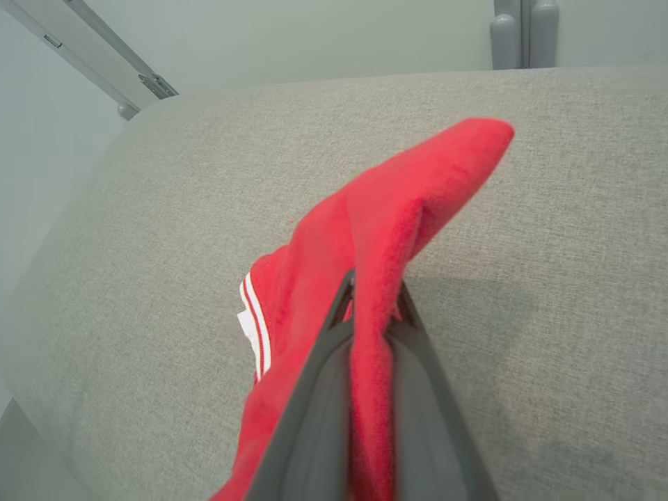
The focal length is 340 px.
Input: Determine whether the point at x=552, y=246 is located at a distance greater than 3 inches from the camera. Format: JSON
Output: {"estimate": true}
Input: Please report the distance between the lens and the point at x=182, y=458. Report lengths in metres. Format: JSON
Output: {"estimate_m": 0.257}
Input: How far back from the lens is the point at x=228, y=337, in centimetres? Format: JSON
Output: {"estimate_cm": 27.6}
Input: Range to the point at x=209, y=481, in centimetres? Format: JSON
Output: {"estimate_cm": 24.0}
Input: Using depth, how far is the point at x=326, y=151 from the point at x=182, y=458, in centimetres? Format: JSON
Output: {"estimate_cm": 27.3}
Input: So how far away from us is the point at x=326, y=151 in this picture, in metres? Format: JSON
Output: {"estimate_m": 0.321}
